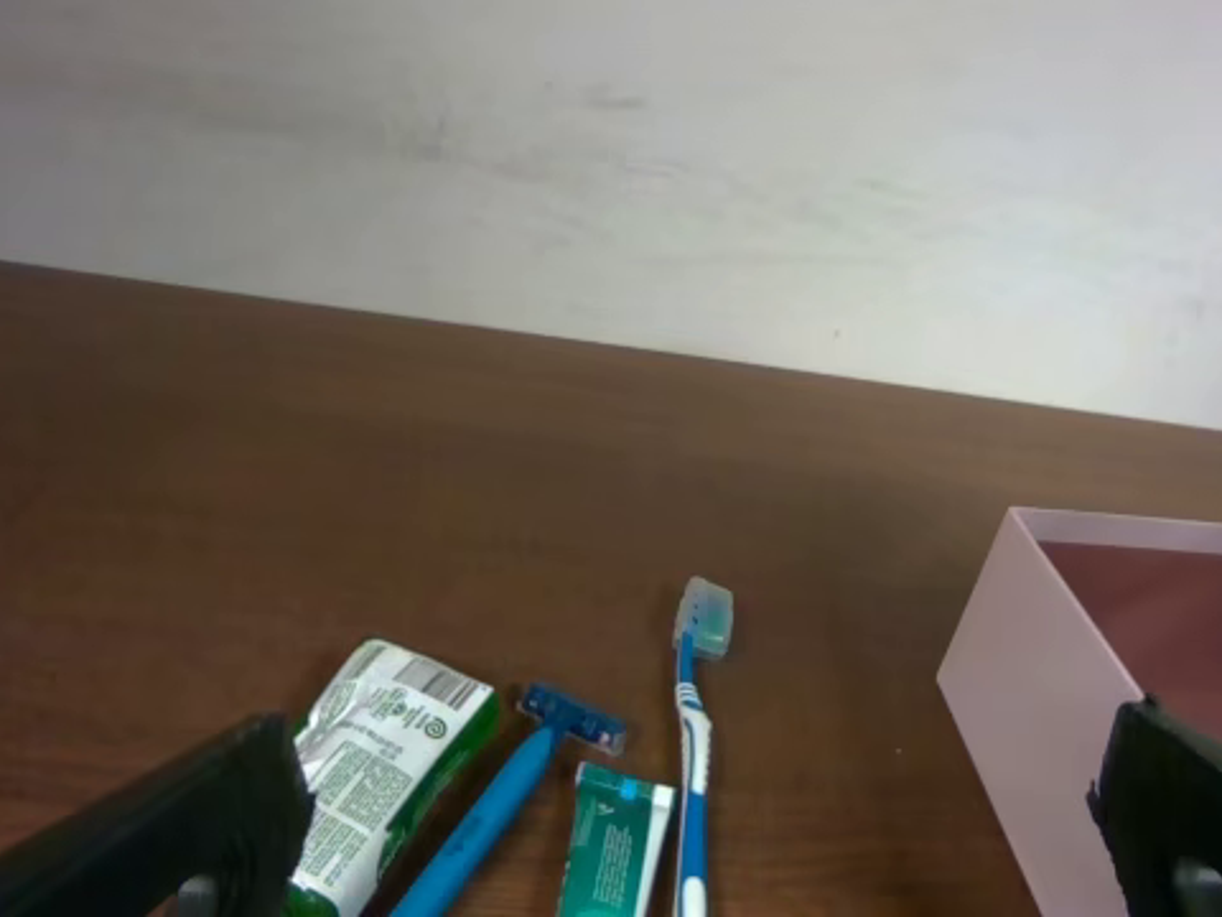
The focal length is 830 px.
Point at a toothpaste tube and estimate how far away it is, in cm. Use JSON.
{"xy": [625, 806], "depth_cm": 27.1}
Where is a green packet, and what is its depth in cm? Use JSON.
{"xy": [398, 724], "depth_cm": 25.7}
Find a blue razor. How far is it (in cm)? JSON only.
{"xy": [568, 717], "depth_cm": 30.0}
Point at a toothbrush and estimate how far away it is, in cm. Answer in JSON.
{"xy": [703, 607], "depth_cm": 36.0}
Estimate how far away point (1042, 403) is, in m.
0.662
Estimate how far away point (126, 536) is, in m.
0.356
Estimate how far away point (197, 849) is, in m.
0.076
